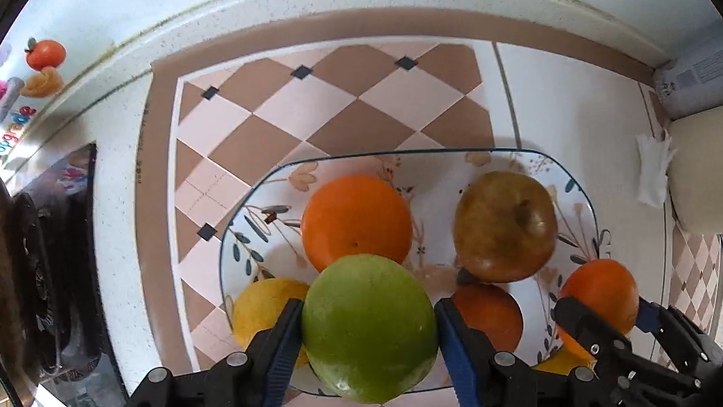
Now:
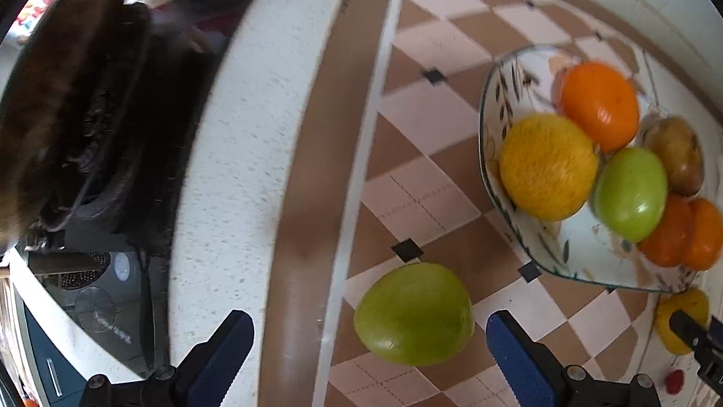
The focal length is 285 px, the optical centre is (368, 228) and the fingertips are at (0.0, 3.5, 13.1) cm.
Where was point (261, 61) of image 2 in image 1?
[111, 239]
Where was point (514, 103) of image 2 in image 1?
[261, 247]
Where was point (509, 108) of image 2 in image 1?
[257, 256]
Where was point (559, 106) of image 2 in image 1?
[304, 236]
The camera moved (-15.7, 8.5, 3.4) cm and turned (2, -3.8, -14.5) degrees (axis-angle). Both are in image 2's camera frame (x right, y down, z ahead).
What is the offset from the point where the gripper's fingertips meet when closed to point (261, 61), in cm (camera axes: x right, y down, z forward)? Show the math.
Match in image 1: (111, 239)
Lens distortion: too large to triangulate
Depth by eye ≈ 18.2 cm
Right of the camera ≈ -8.3 cm
Down from the camera ≈ -13.0 cm
Offset = (right, down, depth) - fingertips = (-8.3, -13.0, 18.2) - (0.0, 3.5, 13.1) = (-8.3, -16.5, 5.1) cm
Between the fingers? no
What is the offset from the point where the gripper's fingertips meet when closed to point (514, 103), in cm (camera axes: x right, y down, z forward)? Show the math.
Match in image 1: (261, 247)
Lens distortion: too large to triangulate
Depth by eye ≈ 15.6 cm
Right of the camera ≈ 9.6 cm
Down from the camera ≈ -8.2 cm
Offset = (right, down, depth) - fingertips = (9.6, -8.2, 15.6) - (0.0, 3.5, 13.1) = (9.6, -11.7, 2.5) cm
Between the fingers? no
